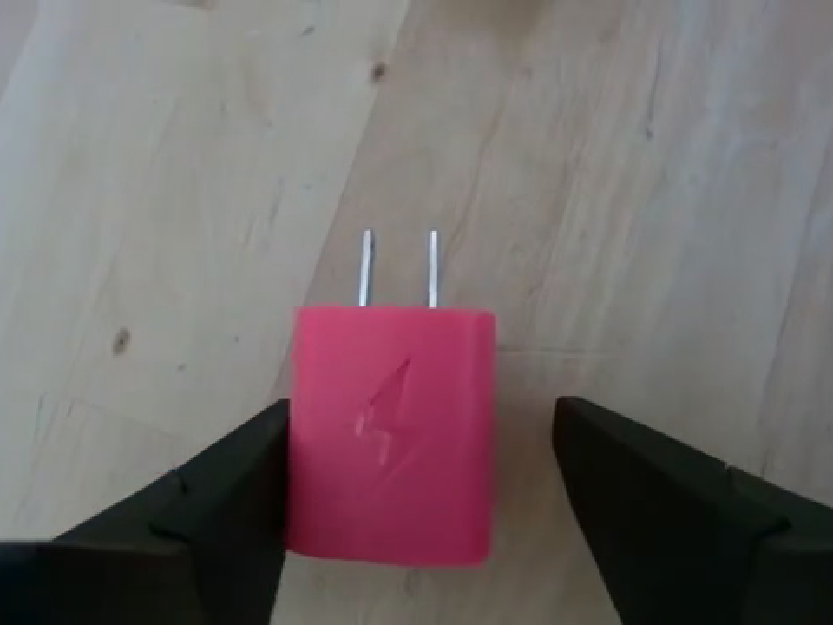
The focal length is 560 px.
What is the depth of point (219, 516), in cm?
6.5
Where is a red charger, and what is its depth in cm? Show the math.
Location: (391, 426)
Endpoints: (292, 394), (492, 400)
Apparent size = √((492 − 292)² + (400 − 394)²) = 200 px
True size ≈ 3.1 cm
Depth = focal length × true size ÷ apparent size = 560 × 3.1 ÷ 200 = 8.7 cm
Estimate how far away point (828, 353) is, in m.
0.108
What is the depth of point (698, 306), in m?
0.112
